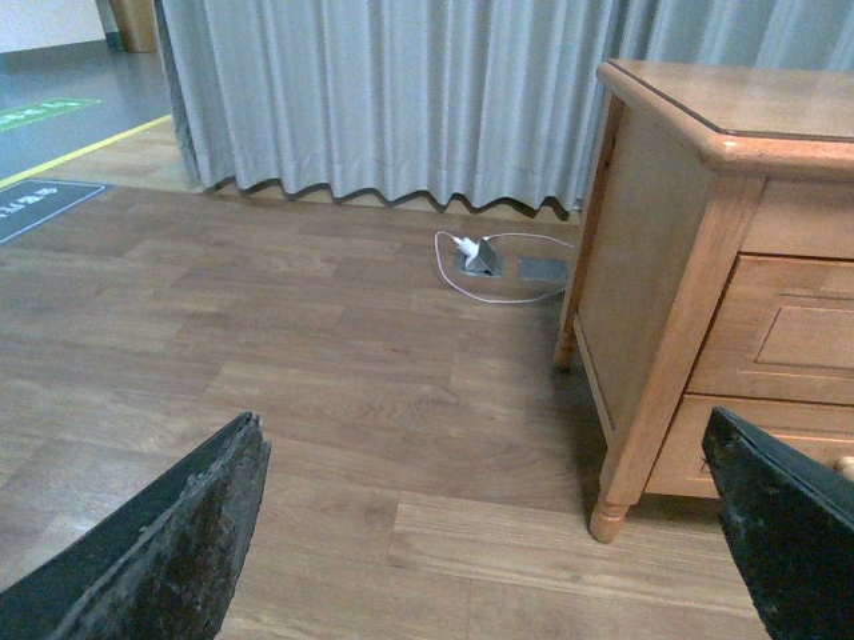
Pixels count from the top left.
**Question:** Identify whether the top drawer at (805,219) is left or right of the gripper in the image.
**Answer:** I'd say right.

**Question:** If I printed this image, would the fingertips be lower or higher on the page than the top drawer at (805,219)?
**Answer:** The fingertips are lower in the image.

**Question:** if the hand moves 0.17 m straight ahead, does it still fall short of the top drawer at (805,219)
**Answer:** yep

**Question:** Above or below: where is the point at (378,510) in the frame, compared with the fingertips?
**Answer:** The point at (378,510) appears below the fingertips in the frame.

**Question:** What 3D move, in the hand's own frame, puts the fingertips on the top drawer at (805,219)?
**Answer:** Move the gripper 0.285 m right, 0.065 m down and 0.317 m forward.

